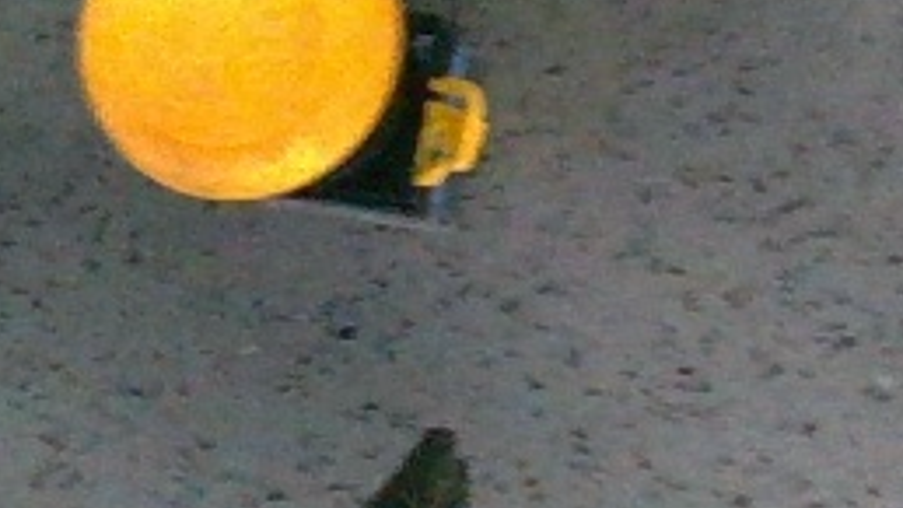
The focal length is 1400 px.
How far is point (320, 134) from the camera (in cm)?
15.3
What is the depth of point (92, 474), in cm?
22.3
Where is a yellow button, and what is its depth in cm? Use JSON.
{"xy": [243, 47], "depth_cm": 15.4}
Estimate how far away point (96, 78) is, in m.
0.156
